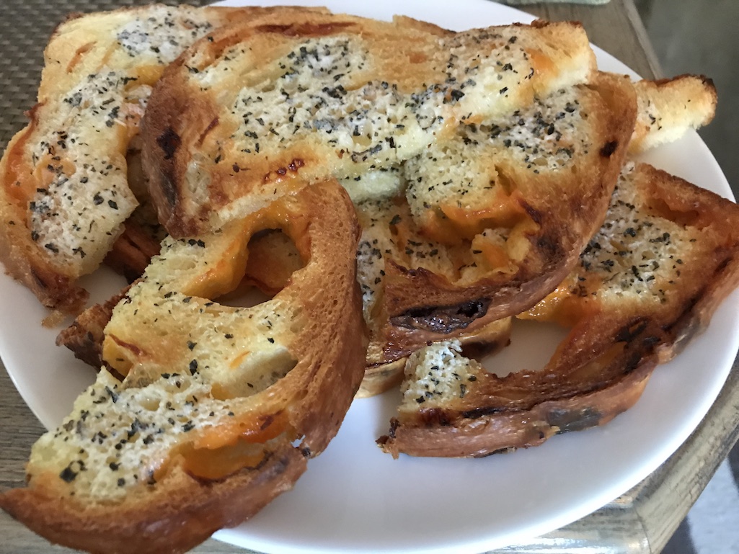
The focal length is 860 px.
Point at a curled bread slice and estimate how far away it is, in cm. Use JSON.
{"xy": [331, 103], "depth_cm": 22.6}
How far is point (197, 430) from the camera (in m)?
0.184
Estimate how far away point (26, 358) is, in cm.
20.3
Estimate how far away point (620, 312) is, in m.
0.210
